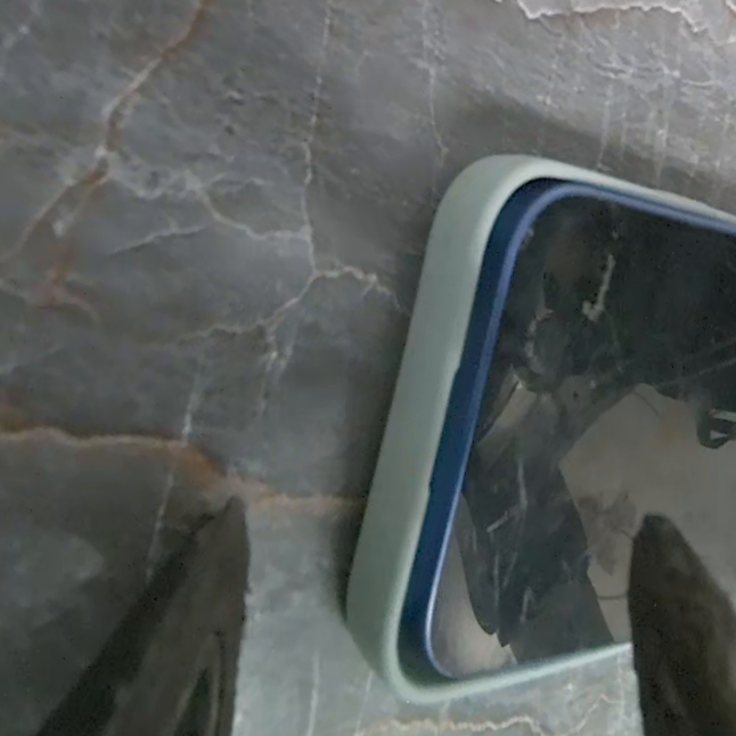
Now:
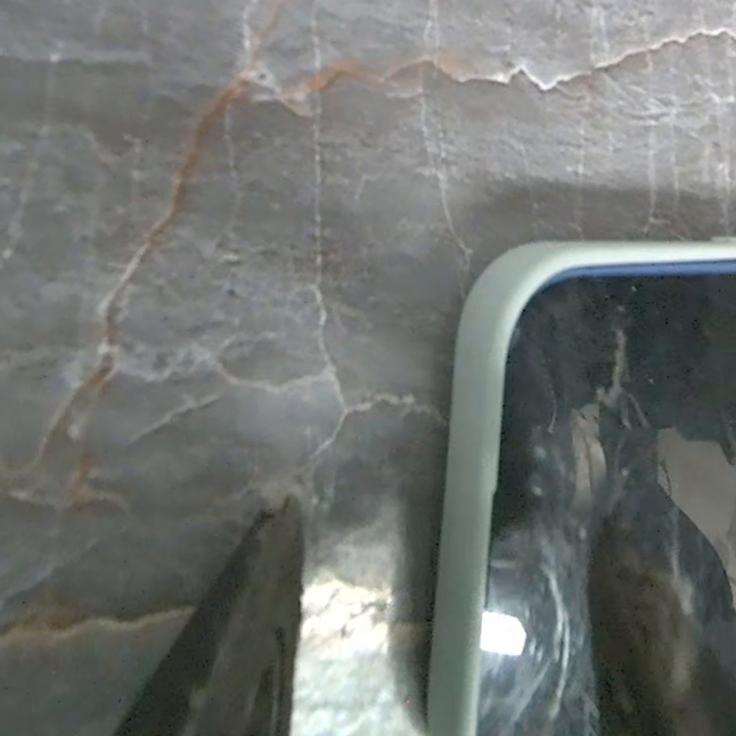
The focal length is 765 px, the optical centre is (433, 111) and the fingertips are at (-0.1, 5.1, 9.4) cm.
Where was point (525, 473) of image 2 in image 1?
[513, 365]
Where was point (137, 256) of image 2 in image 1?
[148, 69]
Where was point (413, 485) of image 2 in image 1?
[364, 362]
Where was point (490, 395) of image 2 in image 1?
[461, 289]
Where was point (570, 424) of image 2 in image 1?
[551, 330]
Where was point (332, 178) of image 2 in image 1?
[337, 45]
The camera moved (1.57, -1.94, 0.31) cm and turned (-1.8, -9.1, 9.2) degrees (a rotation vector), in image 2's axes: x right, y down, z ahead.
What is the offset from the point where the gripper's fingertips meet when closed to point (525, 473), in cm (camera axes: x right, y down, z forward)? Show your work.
In image 1: (513, 365)
Lens distortion: small
Corrected for the turn = (513, 365) rotated by (1.8, 9.1, -9.2) degrees = (676, 320)
Disparity in y = 320 − 473 = -153 px
Pixels from centre = 320 − 111 = 209 px
Depth = (focal length × move down − pixels from centre × move ahead) / disparity = (765 × (-1.94) − 209 × 0.31) / (-153) = (-1484.1 − 64.79) / (-153) = -1548.89 / (-153) = 10.1 cm
Right of the camera ≈ 1.2 cm
Down from the camera ≈ 4.5 cm
Offset = (right, down, depth) − fingertips = (1.2, 4.5, 10.1) − (-0.1, 5.1, 9.4) = (1.3, -0.6, 0.7) cm
Between the fingers? maybe
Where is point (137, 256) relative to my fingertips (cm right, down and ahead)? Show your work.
In image 1: (148, 69)
Lens distortion: small
Corrected for the turn = (148, 69) rotated by (1.8, 9.1, -9.2) degrees = (274, 82)
Disparity in y = 82 − 256 = -174 px
Pixels from centre = 82 − 111 = -29 px
Depth = (focal length × move down − pixels from centre × move ahead) / disparity = (765 × (-1.94) − (-29) × 0.31) / (-174) = (-1484.1 − (-8.99)) / (-174) = -1475.11 / (-174) = 8.5 cm
Right of the camera = (x − centre x) × depth / focal length = (137 − 433) × 8.5 / 765 = -3.3 cm
Down from the camera = (y − centre y) × depth / focal length = (256 − 111) × 8.5 / 765 = 1.6 cm
Offset = (right, down, depth) − fingertips = (-3.3, 1.6, 8.5) − (-0.1, 5.1, 9.4) = (-3.2, -3.5, -0.9) cm
Between the fingers? no
